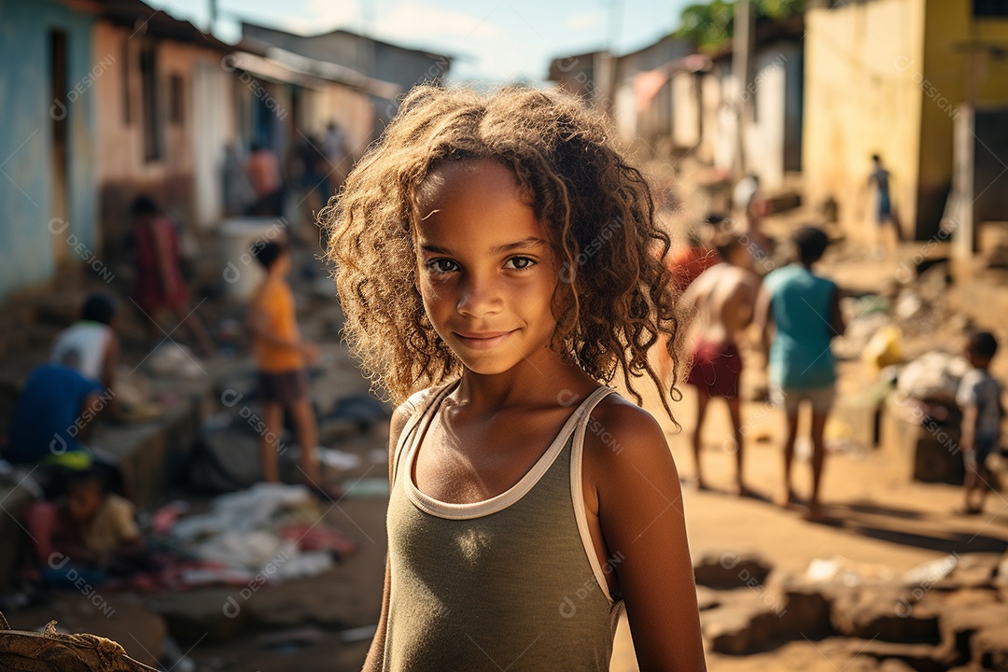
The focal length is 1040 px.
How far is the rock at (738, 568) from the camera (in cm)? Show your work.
Edge pixels: (693, 568), (772, 568)
Actual size: about 38.9 cm
Size in the image = 772 - 693 = 79 px
Depth = focal length * actual size / size in the image = 1040 * 38.9 / 79 = 512.1 cm
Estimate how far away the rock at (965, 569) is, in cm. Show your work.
Edge pixels: (935, 586), (1002, 555)
Actual size: about 32.6 cm
Size in the image = sqrt((1002 - 935)^2 + (586 - 555)^2) = 74 px
Depth = focal length * actual size / size in the image = 1040 * 32.6 / 74 = 458.2 cm
